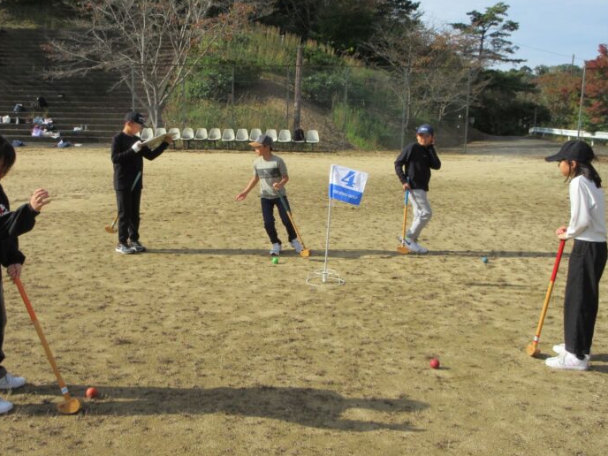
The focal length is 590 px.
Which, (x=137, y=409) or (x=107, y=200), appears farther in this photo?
(x=107, y=200)

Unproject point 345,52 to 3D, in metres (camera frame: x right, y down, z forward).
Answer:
(2.41, -10.33, 35.02)

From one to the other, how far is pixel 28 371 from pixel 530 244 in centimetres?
778

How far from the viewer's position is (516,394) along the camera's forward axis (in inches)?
185

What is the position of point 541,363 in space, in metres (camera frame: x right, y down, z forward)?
(2.07, 1.19, 5.27)

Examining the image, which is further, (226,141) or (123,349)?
(226,141)

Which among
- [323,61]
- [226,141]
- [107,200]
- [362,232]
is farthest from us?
[323,61]

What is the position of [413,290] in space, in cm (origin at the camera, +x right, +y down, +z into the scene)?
(132, 75, 724)

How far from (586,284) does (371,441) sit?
2.33 metres

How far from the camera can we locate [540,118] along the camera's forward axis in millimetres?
46267

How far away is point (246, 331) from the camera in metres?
5.75

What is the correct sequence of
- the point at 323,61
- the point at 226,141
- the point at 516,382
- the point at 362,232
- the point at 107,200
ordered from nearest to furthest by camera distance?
the point at 516,382
the point at 362,232
the point at 107,200
the point at 226,141
the point at 323,61

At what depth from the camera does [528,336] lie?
5882 mm

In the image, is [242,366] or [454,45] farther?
[454,45]

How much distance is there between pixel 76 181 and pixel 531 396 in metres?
12.8

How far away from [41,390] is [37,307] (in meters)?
1.93

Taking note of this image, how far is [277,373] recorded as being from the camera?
489 centimetres

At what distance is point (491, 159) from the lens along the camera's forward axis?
2395 cm

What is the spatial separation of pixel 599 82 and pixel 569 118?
24.5ft

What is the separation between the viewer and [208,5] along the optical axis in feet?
80.8

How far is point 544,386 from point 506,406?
0.56 metres

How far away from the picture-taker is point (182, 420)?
4.12 meters

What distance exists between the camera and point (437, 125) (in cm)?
3163
